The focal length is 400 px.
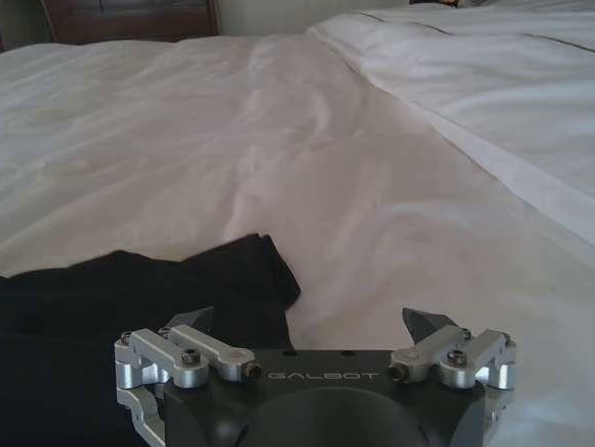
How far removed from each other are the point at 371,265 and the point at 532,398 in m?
0.140

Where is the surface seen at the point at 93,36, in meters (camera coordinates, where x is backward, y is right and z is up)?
(-2.674, -1.396, 1.280)

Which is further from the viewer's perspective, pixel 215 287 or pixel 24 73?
pixel 24 73

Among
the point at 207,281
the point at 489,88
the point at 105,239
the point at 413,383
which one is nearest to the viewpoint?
the point at 413,383

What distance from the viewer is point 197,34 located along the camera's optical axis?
8.950 ft

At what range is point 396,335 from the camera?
0.262m

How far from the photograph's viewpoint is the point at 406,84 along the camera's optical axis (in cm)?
67.7

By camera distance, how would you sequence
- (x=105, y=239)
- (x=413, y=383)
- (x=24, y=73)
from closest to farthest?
1. (x=413, y=383)
2. (x=105, y=239)
3. (x=24, y=73)

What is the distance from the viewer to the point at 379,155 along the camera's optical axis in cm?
46.8

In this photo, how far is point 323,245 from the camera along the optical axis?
0.344m

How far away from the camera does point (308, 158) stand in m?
0.460

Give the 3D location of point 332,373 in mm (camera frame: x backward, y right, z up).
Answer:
(-124, 11, -47)

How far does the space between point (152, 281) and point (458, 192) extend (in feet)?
0.995

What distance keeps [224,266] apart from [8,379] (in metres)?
0.147

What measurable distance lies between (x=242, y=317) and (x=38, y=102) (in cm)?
74.4

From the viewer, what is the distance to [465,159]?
47.3 cm

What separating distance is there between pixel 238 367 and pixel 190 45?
1346 mm

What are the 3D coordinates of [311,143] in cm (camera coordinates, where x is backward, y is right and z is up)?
(-52.1, 1.9, 10.5)

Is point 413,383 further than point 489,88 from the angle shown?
No

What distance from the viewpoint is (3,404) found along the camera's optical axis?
208 mm

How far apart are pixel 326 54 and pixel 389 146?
2.196 ft

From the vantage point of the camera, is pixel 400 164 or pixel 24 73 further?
pixel 24 73

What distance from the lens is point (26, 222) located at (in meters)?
0.402
